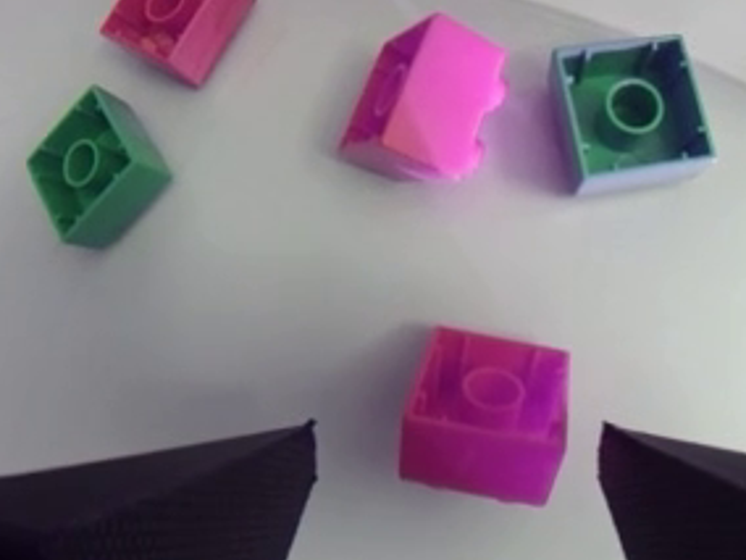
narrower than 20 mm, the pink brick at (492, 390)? no
